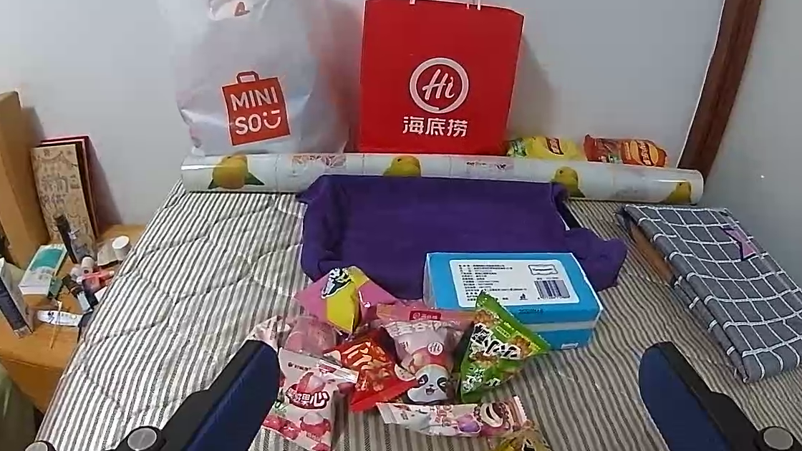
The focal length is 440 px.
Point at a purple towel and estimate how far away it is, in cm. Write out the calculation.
Position in the image: (381, 225)
Endpoints: (302, 235), (624, 243)
Span in pixels = sqrt((624 - 302)^2 + (243 - 235)^2) = 322 px
Actual span: about 37.0 cm
Distance from the camera = focal length * actual span / span in pixels = 440 * 37.0 / 322 = 50.6 cm
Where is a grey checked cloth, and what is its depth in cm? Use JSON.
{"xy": [735, 290], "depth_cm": 49.0}
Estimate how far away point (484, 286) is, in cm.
39.3
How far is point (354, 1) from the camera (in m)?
0.617
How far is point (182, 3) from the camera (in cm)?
45.0
